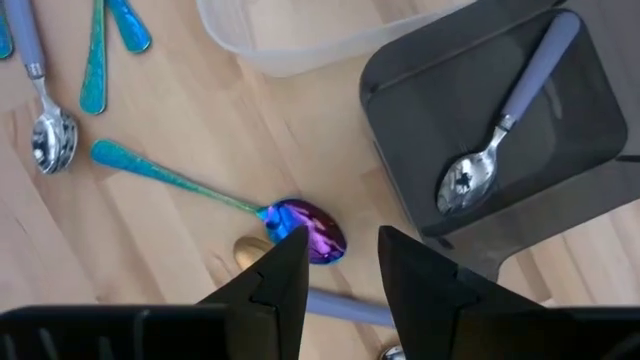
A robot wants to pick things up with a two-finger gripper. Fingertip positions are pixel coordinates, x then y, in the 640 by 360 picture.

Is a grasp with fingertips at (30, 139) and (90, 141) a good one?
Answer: Yes

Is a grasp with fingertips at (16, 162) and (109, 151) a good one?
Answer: Yes

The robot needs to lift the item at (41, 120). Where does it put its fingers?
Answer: [[29, 135], [92, 134]]

